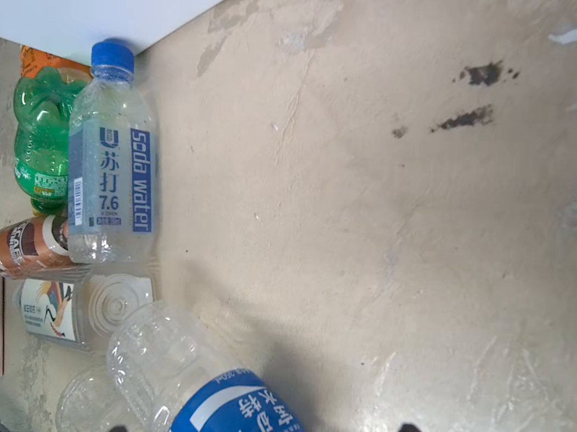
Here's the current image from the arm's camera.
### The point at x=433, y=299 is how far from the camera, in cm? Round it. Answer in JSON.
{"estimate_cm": 17}

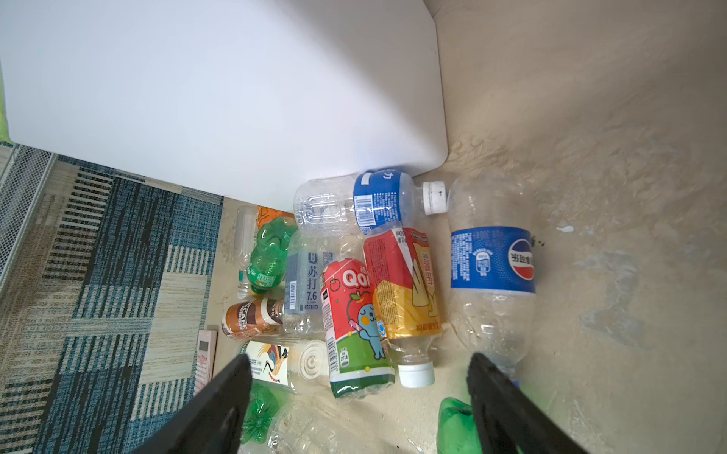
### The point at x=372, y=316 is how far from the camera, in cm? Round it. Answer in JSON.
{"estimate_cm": 26}

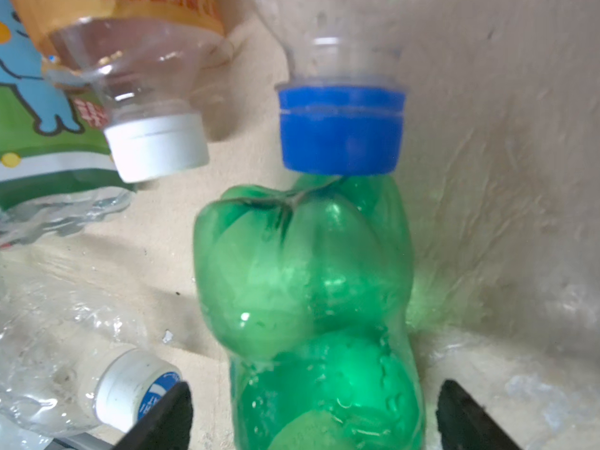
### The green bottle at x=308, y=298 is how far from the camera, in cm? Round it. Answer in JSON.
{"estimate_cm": 7}

